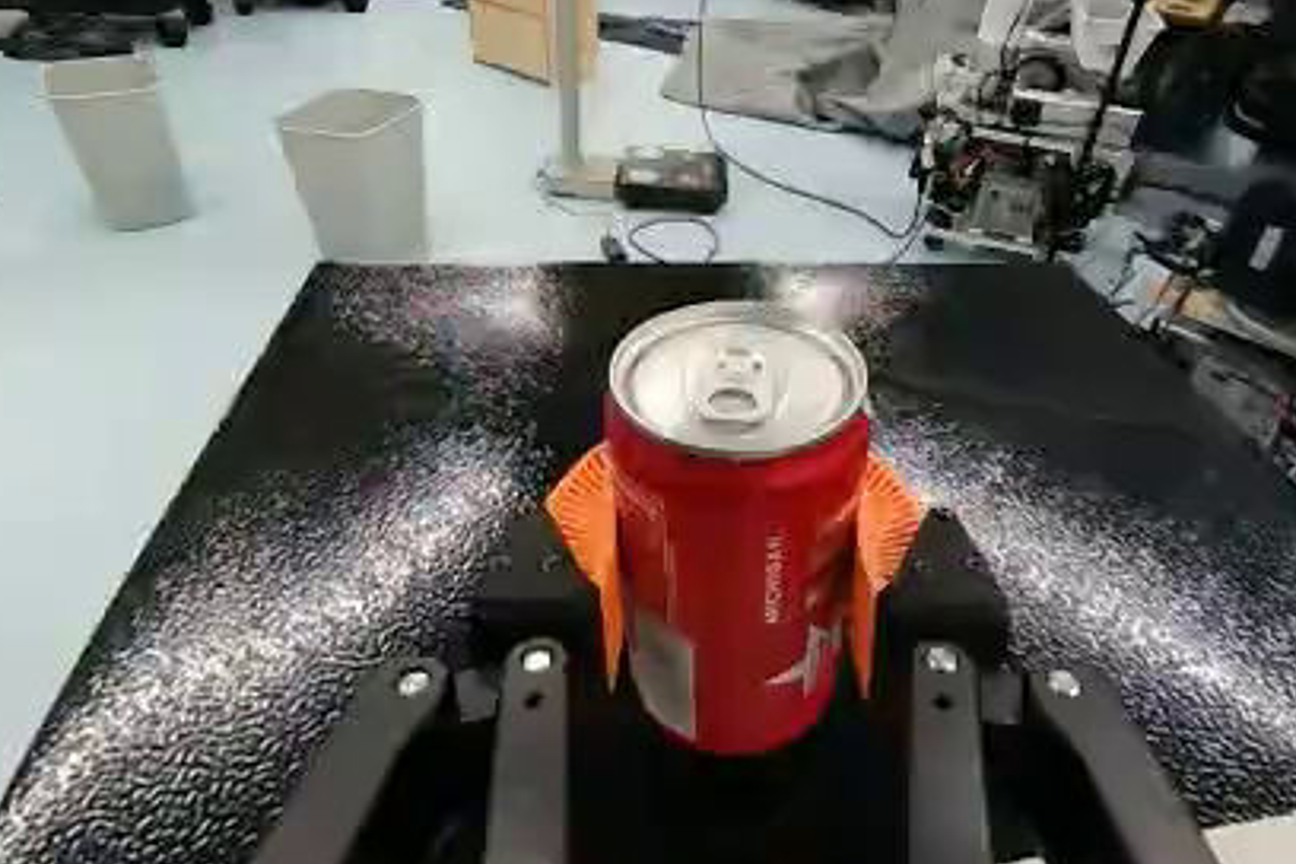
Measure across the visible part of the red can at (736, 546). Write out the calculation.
Actual size ≈ 11.7 cm
Endpoints: (736, 303), (736, 751)
Size in pixels = 751 - 303 = 448 px
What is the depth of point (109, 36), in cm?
323.6
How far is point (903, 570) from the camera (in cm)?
14.8
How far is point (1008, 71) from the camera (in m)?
2.169
